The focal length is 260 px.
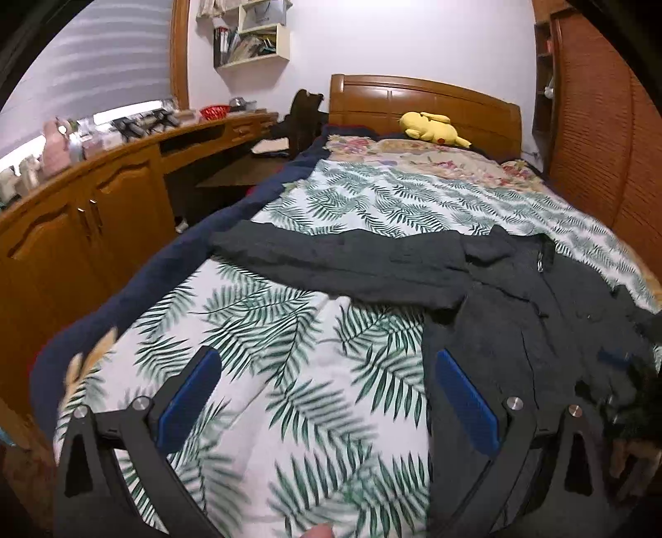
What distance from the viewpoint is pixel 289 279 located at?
1.177ft

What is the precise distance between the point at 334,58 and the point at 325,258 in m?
1.853

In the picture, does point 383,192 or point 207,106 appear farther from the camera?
point 207,106

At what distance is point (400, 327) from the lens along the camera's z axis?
0.948ft

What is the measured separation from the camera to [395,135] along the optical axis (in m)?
1.380

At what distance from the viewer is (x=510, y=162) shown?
1260mm

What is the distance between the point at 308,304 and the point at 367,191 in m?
0.442

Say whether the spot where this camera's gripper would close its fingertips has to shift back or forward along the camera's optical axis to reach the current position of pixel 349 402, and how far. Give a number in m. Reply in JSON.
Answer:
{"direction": "forward", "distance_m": 0.082}

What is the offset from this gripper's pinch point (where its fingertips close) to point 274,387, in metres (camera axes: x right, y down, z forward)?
(-0.050, 0.071, 0.087)

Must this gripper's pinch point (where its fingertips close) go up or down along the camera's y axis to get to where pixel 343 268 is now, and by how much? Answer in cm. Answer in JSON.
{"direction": "up", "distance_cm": 4.4}

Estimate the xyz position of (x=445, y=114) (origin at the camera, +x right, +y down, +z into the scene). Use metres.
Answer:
(0.816, -1.112, 1.371)

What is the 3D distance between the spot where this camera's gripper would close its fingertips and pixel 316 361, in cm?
13.2

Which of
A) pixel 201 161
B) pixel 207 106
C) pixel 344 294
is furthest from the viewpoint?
pixel 207 106

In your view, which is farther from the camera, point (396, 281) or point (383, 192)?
point (383, 192)

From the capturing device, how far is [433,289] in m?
0.303

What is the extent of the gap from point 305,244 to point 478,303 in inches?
10.99

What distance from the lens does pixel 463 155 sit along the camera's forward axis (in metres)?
1.193

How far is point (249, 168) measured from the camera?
1.212 metres

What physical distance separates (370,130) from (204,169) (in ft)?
3.410

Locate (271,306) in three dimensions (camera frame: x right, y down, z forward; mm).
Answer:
(-74, 41, 324)

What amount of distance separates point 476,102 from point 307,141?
1294 millimetres

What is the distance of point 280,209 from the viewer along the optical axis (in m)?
0.570

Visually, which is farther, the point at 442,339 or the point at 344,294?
the point at 344,294

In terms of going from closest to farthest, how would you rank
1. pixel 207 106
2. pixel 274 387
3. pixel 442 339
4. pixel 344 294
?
pixel 274 387, pixel 442 339, pixel 344 294, pixel 207 106

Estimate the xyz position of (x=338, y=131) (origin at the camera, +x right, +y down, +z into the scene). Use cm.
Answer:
(6.5, -91.1, 143.3)

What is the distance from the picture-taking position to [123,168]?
0.613 m

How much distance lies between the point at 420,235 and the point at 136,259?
3.053ft
